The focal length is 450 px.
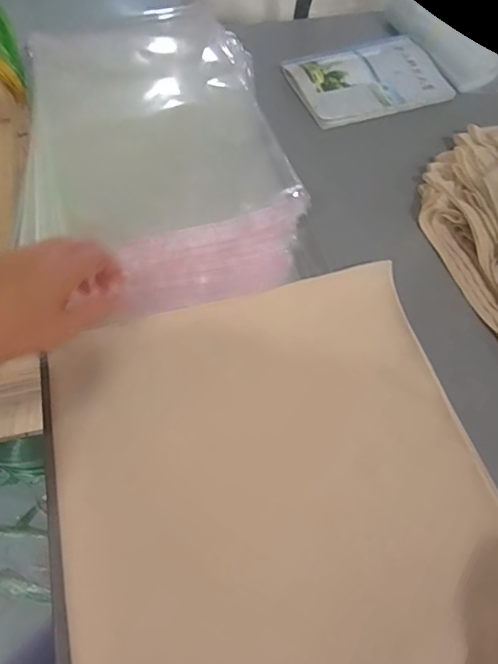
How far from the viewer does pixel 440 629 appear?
1.069 feet

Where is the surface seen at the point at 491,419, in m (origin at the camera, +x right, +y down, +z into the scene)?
(0.259, 0.093, 0.480)

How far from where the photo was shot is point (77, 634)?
0.312 m

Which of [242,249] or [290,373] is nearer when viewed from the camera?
[290,373]

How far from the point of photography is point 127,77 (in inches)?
24.90

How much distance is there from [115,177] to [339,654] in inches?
20.52

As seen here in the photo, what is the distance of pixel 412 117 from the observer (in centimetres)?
60.4

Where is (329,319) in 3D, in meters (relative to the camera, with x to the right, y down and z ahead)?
(0.080, -0.012, 0.450)

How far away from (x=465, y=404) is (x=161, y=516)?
1.155 feet

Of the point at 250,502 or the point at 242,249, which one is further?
the point at 242,249

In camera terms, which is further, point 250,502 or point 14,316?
point 250,502

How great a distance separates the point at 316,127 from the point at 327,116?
0.082 ft

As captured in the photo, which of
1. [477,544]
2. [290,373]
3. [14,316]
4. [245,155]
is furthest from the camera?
[245,155]

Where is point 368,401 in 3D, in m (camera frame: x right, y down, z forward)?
(0.112, 0.065, 0.422)

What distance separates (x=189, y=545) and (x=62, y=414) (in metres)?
0.154

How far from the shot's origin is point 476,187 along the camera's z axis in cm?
49.3

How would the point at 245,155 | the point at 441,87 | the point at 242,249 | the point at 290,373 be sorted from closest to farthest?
the point at 290,373 → the point at 242,249 → the point at 245,155 → the point at 441,87

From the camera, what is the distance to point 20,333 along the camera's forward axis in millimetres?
326

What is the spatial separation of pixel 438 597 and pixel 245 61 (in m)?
0.676

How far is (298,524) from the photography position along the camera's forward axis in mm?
371

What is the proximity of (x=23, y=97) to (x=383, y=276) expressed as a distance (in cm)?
53.4

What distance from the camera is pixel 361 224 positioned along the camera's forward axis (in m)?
0.559

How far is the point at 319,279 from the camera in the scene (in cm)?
46.2
